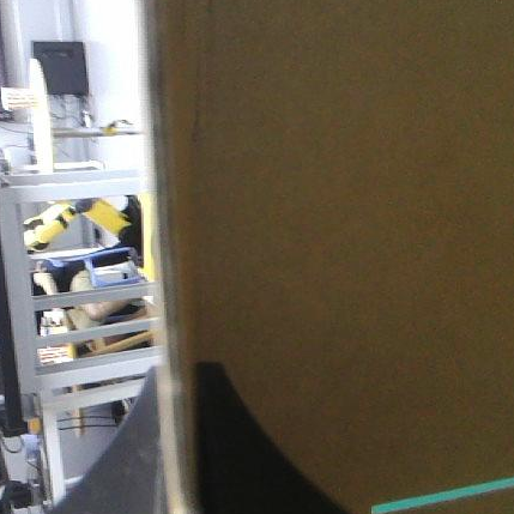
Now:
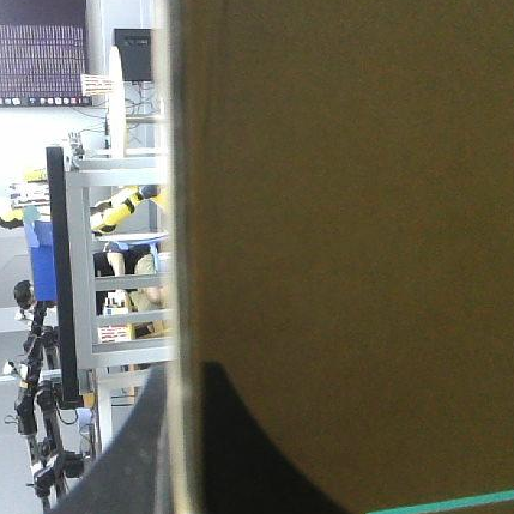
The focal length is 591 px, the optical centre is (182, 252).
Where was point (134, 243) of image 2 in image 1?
[69, 260]
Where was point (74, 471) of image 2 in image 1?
[22, 501]
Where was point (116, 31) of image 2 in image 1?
[35, 44]
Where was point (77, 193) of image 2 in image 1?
[9, 210]
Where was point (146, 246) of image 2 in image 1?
[81, 262]
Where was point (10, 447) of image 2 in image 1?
out of view
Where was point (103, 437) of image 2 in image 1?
[52, 463]
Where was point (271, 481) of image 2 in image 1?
on the gripper
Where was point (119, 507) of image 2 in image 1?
on the gripper
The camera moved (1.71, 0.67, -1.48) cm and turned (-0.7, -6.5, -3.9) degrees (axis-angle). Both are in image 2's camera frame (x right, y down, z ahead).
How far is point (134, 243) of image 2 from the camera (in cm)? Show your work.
In image 1: (69, 260)
Lens distortion: small
With the camera's turn undone = (69, 260) rotated by (0.7, 6.5, 3.9) degrees = (137, 247)
Parallax in y = 247 - 243 = 4 px, too small to triangulate
Depth by eye ≈ 340.8 cm
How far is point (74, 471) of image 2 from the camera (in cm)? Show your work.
In image 1: (22, 501)
Lens distortion: small
With the camera's turn undone = (22, 501) rotated by (0.7, 6.5, 3.9) degrees = (77, 478)
Parallax in y = 478 - 471 = 7 px, too small to triangulate
Depth by eye ≈ 187.1 cm
